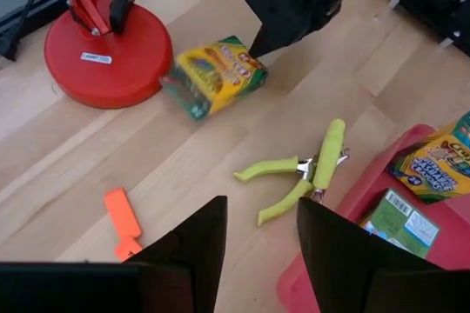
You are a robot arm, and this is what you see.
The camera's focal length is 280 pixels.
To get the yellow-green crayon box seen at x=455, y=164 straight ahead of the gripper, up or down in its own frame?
down
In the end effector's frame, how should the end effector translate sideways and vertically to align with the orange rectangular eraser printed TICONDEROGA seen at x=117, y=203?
13.4 cm left; 8.9 cm down
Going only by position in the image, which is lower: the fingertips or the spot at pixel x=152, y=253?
the spot at pixel x=152, y=253
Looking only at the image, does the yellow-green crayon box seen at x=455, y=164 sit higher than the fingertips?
yes
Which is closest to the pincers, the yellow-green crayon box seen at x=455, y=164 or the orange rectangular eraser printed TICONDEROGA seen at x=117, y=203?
orange rectangular eraser printed TICONDEROGA
